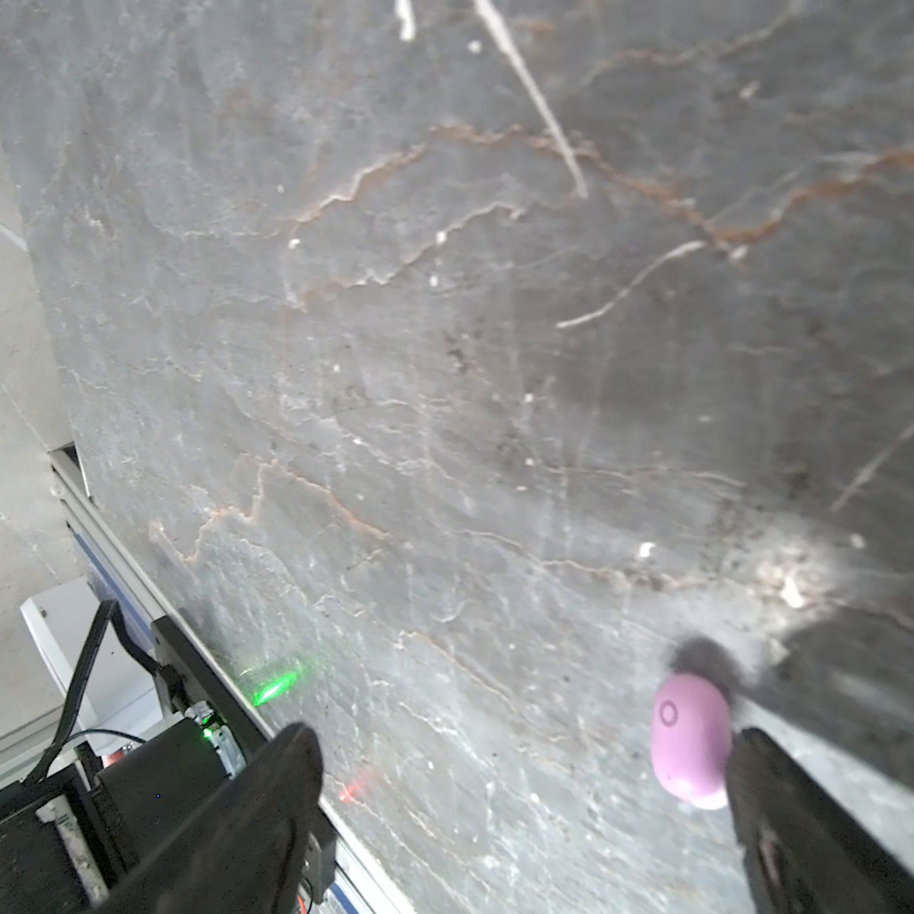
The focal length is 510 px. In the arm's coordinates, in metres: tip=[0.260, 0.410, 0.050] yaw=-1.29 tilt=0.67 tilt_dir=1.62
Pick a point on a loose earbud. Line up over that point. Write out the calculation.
Loose earbud: pixel (691, 739)
Spot straight below the gripper: (616, 642)
Offset right in the picture: about 0.023 m
Offset up in the picture: about -0.007 m
Picture right, in the arm's axes = (cos(yaw), sin(yaw)) = (cos(-1.29), sin(-1.29)) = (0.277, -0.961)
Picture up, in the arm's axes = (-sin(yaw), cos(yaw)) = (0.961, 0.277)
Move = offset right * picture right + offset up * picture up = 0.023 * (0.277, -0.961) + (-0.007) * (0.961, 0.277) = (0.000, -0.024) m
Target = tip + move = (0.260, 0.410) + (0.000, -0.024) = (0.260, 0.386) m
Length of the move = sqrt(0.000^2 + (-0.024)^2) = 0.024 m
Lined up already (within 0.02 m)? 0.024 >= 0.02, so no
